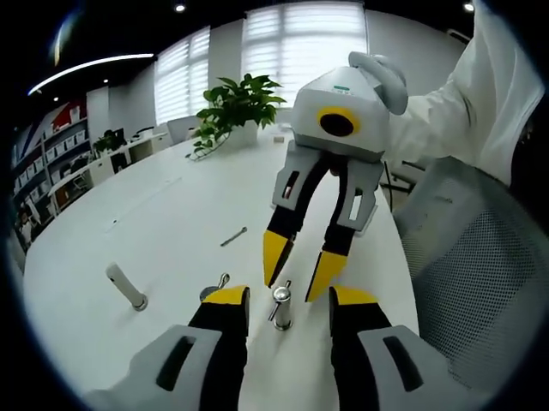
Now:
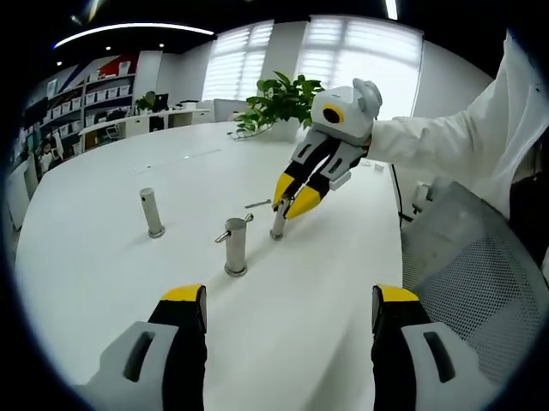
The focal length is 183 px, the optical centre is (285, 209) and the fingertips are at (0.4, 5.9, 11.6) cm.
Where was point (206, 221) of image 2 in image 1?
[188, 273]
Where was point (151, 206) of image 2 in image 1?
[123, 282]
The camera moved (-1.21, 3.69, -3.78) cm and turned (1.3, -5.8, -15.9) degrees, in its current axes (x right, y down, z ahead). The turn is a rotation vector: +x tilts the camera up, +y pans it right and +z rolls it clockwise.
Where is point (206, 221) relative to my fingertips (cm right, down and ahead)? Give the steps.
Same point in image 1: (188, 273)
Lens distortion: too large to triangulate
Depth by eye ≈ 25.0 cm
Right of the camera ≈ -11.7 cm
Down from the camera ≈ 1.8 cm
From the fingertips = (right, down, depth) − fingertips = (-11.7, 1.8, 25.0) − (0.4, 5.9, 11.6) = (-12.1, -4.1, 13.4) cm
If I closed now, would that point be between the fingertips? no
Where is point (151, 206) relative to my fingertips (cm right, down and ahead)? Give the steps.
Same point in image 1: (123, 282)
Lens distortion: too large to triangulate
Depth by eye ≈ 17.9 cm
Right of the camera ≈ -16.6 cm
Down from the camera ≈ -0.3 cm
From the fingertips = (right, down, depth) − fingertips = (-16.6, -0.3, 17.9) − (0.4, 5.9, 11.6) = (-17.0, -6.2, 6.3) cm
If I closed now, would that point be between the fingertips? no
